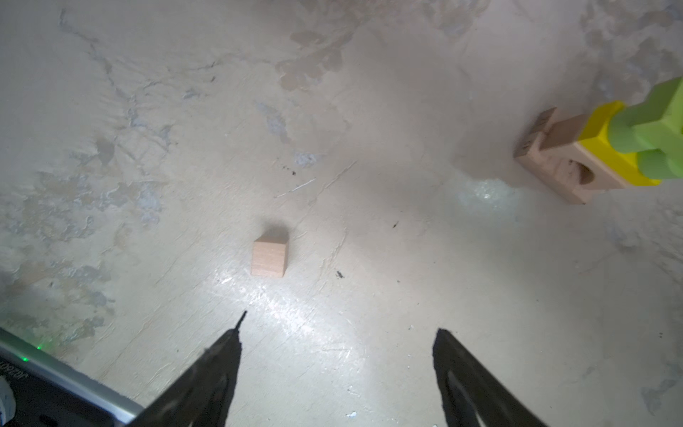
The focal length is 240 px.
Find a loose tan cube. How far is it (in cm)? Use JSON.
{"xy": [269, 259], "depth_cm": 18.8}
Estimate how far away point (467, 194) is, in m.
0.225
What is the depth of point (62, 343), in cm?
19.9
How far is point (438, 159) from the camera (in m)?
0.221
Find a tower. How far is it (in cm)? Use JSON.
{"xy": [591, 155], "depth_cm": 18.5}
